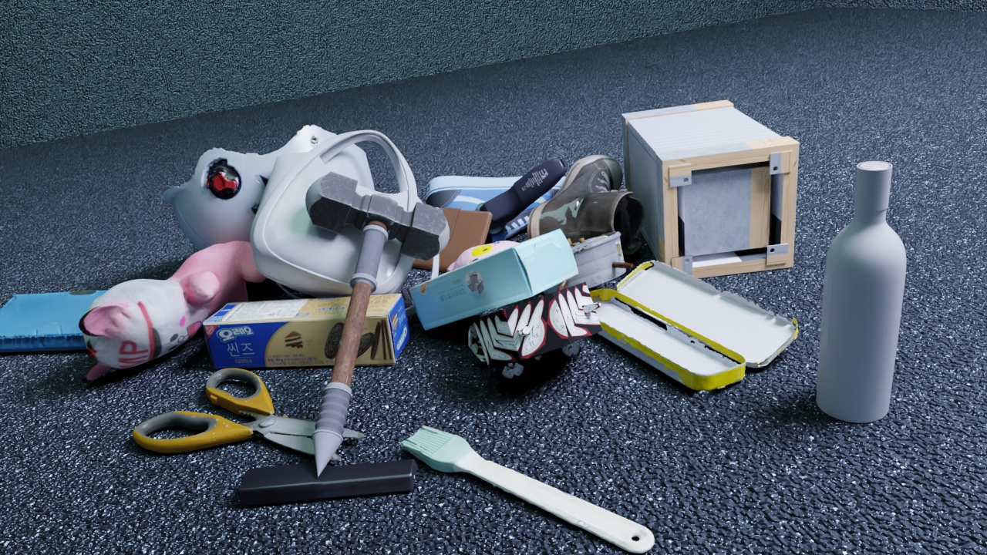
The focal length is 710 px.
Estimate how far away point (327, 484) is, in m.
0.544
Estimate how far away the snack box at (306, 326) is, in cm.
74.5
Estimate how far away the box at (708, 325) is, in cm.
69.0
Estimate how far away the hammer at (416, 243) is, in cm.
65.3
